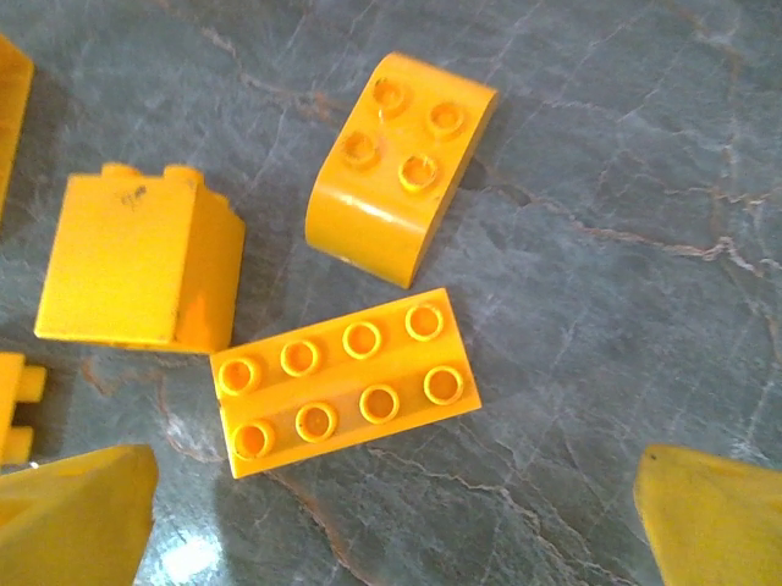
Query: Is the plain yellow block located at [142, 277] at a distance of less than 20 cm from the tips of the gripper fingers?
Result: yes
